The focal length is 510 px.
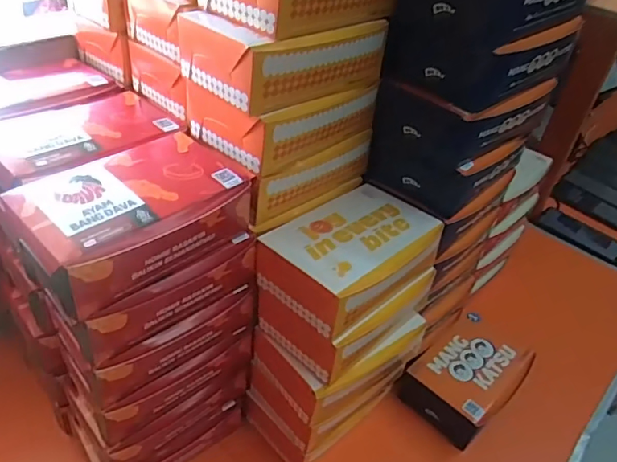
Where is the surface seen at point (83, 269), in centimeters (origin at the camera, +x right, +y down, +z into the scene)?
(-16.2, 2.8, 37.6)

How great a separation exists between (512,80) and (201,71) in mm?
298

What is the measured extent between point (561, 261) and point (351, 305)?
0.633m

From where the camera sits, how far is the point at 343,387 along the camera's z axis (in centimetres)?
54.9

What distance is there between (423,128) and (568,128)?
25.65 inches

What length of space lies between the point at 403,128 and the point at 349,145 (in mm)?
63

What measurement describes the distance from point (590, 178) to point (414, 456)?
0.960 metres

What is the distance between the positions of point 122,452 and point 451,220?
422 mm

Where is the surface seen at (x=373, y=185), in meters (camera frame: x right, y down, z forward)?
(0.078, -0.055, 0.607)

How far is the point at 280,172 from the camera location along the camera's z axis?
50.0 cm

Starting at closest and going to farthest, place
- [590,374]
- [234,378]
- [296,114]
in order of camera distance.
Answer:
[296,114] → [234,378] → [590,374]

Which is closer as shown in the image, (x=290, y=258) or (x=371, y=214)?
(x=290, y=258)

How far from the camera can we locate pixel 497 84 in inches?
18.73

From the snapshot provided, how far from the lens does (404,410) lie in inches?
28.30

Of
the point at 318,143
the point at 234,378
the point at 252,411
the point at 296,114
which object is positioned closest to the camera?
the point at 296,114

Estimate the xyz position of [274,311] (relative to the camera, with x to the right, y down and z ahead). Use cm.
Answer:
(-3.5, 8.4, 54.6)

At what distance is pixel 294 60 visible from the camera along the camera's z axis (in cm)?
43.3

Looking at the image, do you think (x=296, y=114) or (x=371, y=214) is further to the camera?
(x=371, y=214)

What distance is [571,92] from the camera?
39.04 inches

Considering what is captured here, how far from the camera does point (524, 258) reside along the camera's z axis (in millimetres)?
914

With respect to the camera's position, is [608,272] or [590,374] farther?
[608,272]

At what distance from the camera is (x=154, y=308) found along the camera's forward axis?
1.484ft

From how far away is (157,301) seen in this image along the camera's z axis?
45.0cm
